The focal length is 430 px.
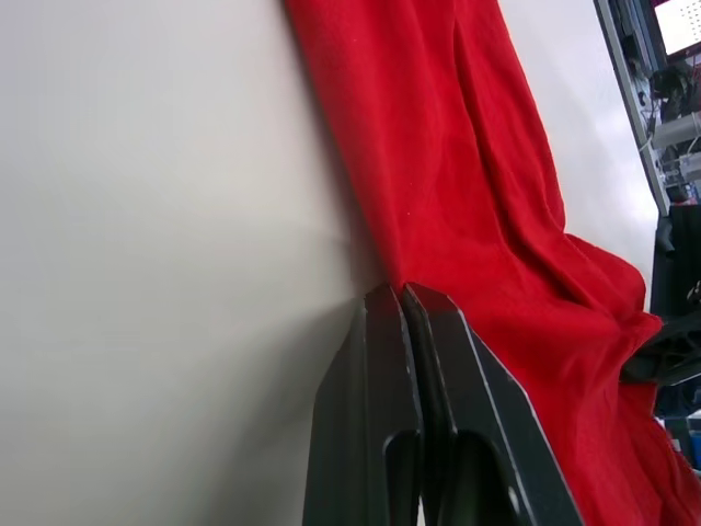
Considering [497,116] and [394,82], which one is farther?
[497,116]

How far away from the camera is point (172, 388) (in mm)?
70

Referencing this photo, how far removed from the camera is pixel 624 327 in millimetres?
182

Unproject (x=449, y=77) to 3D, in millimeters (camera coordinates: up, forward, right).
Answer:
(60, 139, 32)

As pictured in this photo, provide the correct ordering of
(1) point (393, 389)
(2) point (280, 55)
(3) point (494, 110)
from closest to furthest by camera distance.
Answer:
(1) point (393, 389), (2) point (280, 55), (3) point (494, 110)

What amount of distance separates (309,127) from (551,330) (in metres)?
0.10

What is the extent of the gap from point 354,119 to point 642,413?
0.736 ft

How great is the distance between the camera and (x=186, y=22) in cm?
8.4

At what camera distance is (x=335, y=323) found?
0.10 meters

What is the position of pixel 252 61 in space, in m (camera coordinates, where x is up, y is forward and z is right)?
(0.044, 0.094, -0.021)

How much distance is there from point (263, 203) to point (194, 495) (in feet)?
0.18

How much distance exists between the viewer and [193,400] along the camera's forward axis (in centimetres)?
7.2

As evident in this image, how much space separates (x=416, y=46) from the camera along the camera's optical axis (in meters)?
0.11

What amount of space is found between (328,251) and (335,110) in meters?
0.03

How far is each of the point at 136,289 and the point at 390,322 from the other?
0.137 feet

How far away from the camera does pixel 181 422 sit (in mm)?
70

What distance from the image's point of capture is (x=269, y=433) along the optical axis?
80 mm

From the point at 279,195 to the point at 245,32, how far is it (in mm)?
37

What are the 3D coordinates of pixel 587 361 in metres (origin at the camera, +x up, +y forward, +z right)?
(-0.032, 0.140, 0.078)

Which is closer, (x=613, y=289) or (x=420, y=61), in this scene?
(x=420, y=61)

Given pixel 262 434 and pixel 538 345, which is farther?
pixel 538 345

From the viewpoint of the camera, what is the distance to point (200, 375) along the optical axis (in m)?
0.07

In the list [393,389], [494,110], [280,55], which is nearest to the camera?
[393,389]
